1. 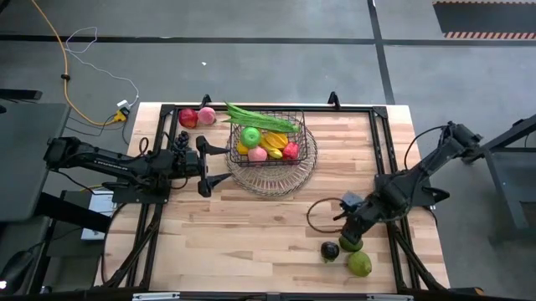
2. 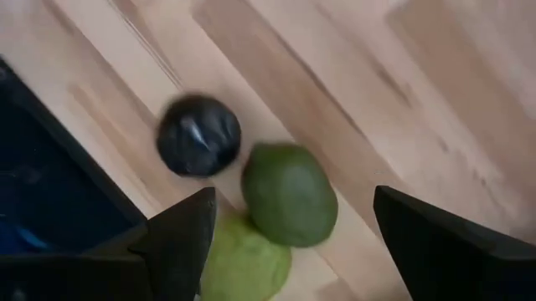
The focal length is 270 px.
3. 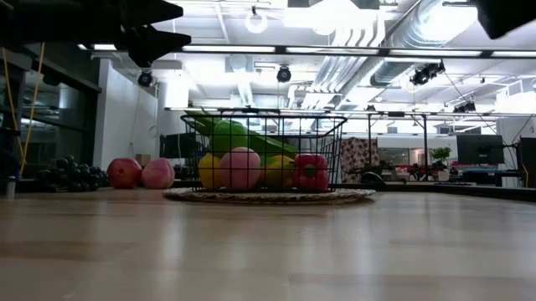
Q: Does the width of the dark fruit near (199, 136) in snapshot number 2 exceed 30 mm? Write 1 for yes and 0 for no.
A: 1
